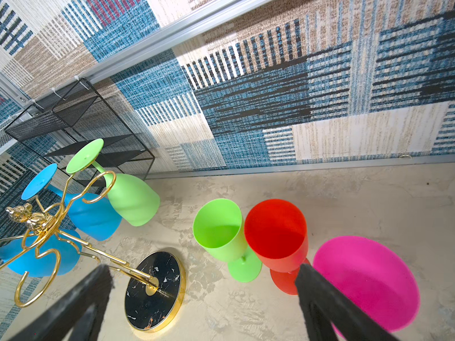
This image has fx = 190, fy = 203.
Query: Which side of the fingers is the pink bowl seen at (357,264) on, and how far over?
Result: right: 19.1 cm
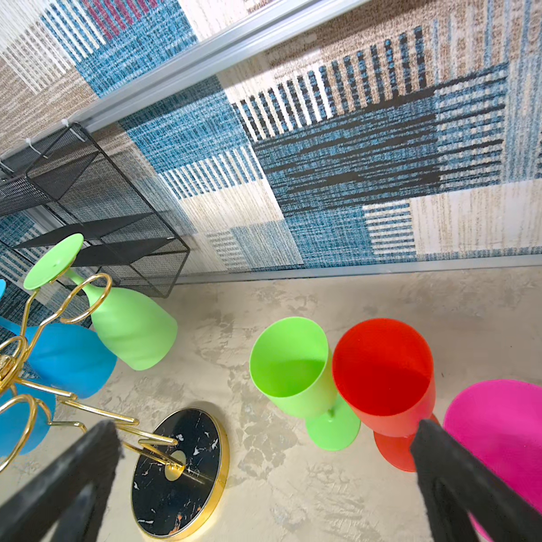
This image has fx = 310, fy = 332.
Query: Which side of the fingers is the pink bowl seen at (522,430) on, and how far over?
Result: right: 19.5 cm
